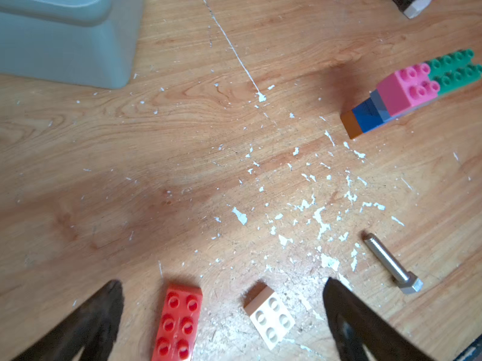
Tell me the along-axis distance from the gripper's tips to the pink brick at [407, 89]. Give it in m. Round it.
0.12 meters
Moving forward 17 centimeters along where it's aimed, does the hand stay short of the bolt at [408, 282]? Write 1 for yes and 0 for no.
0
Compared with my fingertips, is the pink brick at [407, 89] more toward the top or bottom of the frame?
top
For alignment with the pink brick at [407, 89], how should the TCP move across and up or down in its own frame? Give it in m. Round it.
0.16 meters to the right / 0.07 meters up
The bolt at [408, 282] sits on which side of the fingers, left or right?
right
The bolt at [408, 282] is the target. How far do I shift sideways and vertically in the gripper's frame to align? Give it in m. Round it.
0.20 meters to the right / 0.11 meters down
